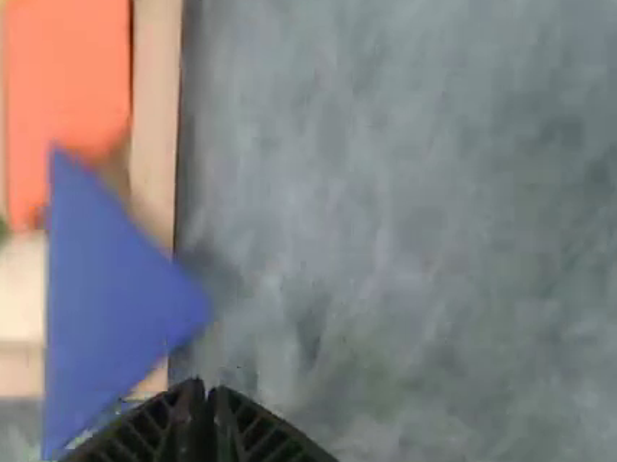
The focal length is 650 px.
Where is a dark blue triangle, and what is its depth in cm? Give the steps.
Location: (123, 305)
Endpoints: (49, 304), (210, 308)
Span in the image = √((210 − 49)² + (308 − 304)²) = 161 px
Physical span ≈ 3.5 cm
Depth = focal length × physical span ÷ span in the image = 650 × 3.5 ÷ 161 = 14.1 cm
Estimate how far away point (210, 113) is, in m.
0.15
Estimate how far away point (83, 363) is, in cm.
14.3
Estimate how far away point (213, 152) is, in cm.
15.6
